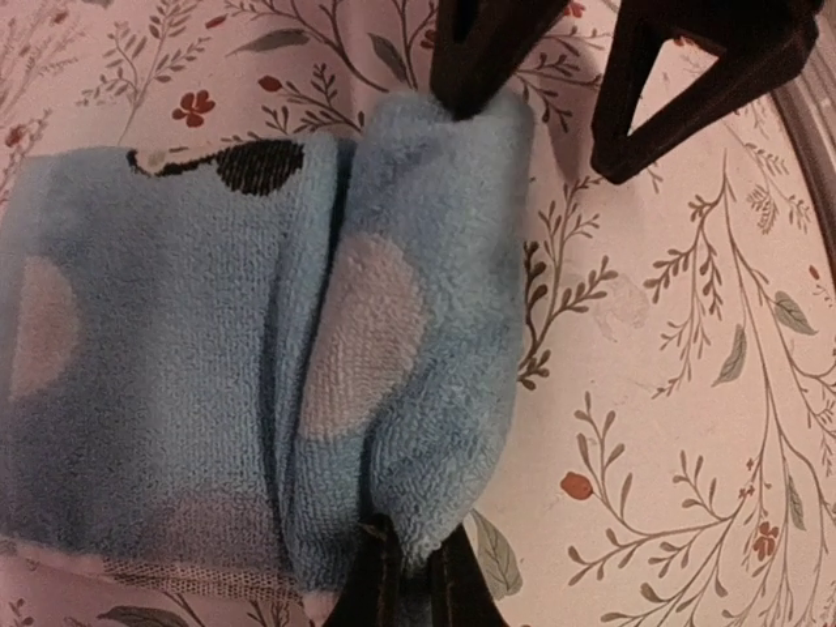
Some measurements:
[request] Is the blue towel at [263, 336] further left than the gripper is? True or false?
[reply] true
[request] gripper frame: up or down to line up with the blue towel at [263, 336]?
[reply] Move up.
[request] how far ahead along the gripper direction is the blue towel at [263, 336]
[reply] Still 2.9 centimetres.
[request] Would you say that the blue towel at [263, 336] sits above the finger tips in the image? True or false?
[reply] True.
